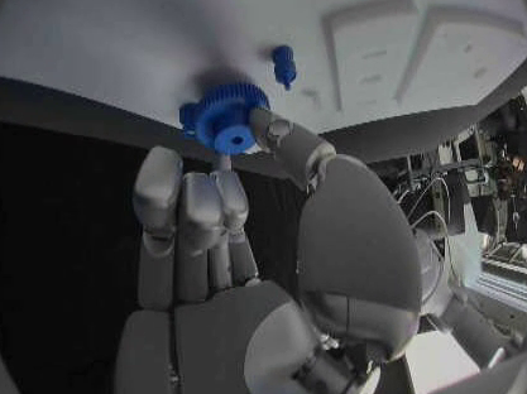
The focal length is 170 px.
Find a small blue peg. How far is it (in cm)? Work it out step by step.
Position in the image: (284, 66)
Endpoints: (279, 46), (289, 89)
Size in pixels = √((289 − 279)² + (89 − 46)²) = 44 px
Real size ≈ 2.3 cm
Depth = focal length × real size ÷ size in pixels = 170 × 2.3 ÷ 44 = 8.9 cm
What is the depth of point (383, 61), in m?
0.089
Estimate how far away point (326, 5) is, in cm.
6.4
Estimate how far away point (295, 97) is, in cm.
14.8
